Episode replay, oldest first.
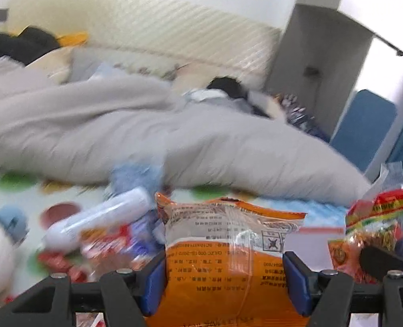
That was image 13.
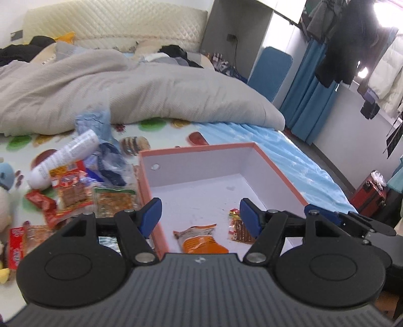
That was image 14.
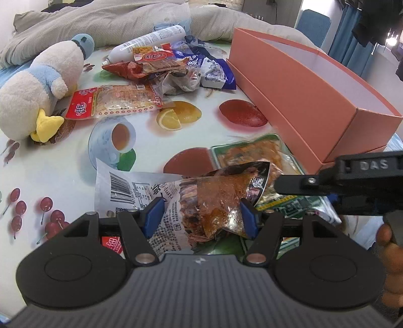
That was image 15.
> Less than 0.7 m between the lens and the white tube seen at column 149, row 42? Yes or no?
Yes
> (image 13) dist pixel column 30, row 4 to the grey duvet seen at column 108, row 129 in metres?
1.44
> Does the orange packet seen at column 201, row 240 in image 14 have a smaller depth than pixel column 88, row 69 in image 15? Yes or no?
Yes
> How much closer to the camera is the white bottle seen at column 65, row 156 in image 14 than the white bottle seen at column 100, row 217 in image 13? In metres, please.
0.16
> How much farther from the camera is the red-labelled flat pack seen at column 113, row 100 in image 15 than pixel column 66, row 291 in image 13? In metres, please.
0.19
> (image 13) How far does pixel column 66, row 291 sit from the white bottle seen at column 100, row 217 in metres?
0.46
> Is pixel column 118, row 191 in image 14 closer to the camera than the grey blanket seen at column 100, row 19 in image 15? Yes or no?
Yes
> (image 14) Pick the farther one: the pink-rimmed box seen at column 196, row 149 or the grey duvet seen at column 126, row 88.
grey duvet
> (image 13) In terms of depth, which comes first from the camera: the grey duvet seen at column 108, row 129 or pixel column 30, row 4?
grey duvet seen at column 108, row 129
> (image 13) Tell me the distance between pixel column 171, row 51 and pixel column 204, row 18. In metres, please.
0.31
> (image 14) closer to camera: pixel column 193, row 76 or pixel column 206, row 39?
pixel column 193, row 76
